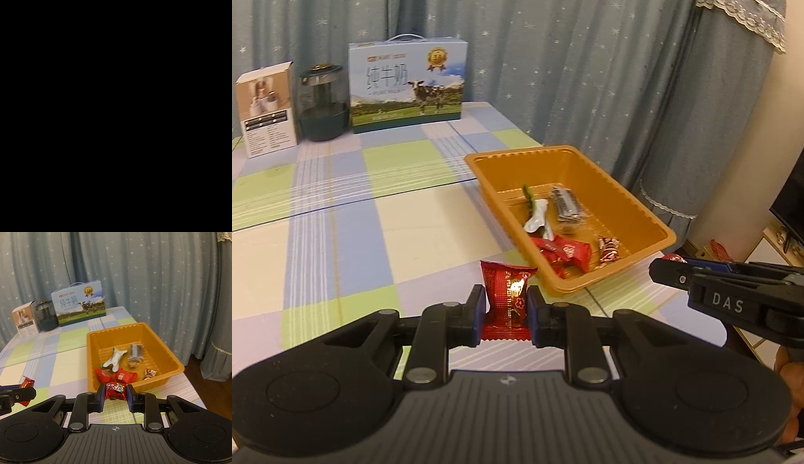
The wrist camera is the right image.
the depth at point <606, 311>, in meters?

approx. 0.346 m

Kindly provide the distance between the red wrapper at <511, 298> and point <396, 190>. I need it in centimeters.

approx. 37.4 cm

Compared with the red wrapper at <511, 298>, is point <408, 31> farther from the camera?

yes

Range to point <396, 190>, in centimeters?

approx. 45.1 cm

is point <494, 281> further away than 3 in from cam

yes

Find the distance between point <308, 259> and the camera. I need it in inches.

approx. 12.4 in

